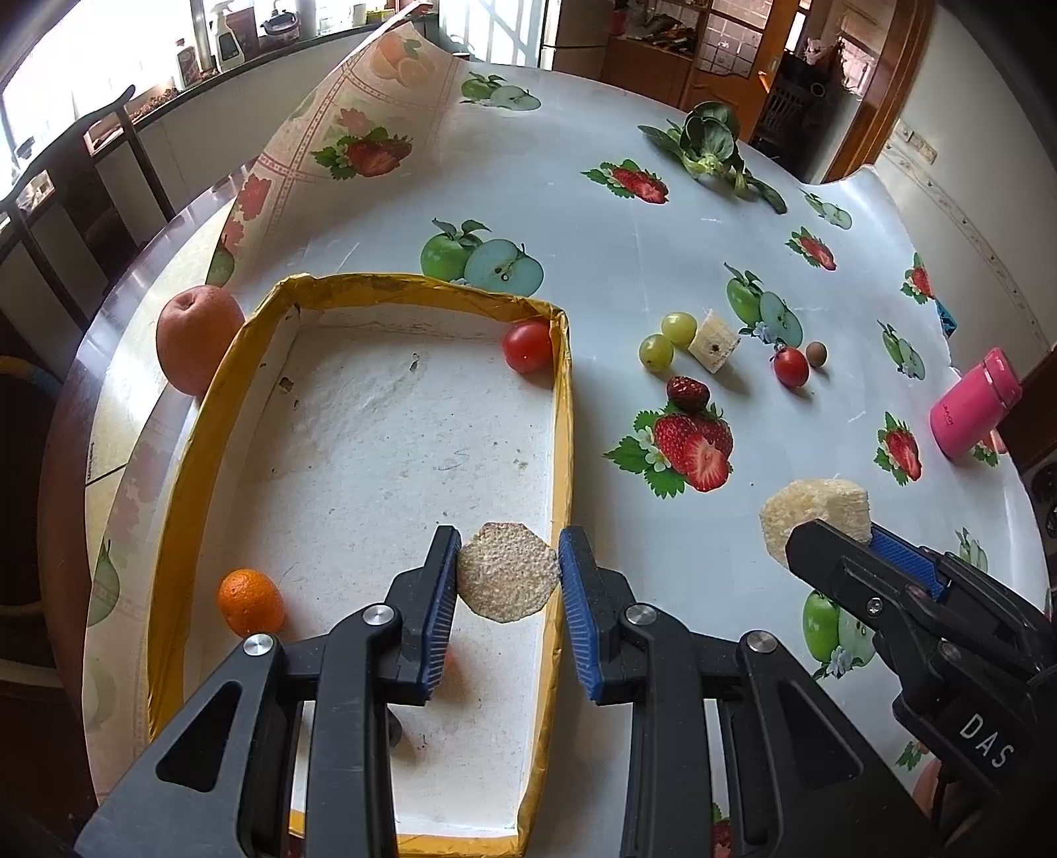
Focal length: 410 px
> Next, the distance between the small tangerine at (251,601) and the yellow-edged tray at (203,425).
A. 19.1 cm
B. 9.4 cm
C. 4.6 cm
B.
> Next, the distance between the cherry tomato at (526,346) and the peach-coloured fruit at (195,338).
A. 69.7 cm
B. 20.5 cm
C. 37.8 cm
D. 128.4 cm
B.
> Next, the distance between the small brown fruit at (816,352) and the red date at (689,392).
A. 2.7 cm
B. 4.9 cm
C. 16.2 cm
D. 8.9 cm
C.
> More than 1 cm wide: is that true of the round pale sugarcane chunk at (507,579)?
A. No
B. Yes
B.
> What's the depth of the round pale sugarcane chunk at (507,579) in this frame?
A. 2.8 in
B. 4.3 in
B.
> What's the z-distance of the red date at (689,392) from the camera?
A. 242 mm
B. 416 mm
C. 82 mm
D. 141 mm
A.
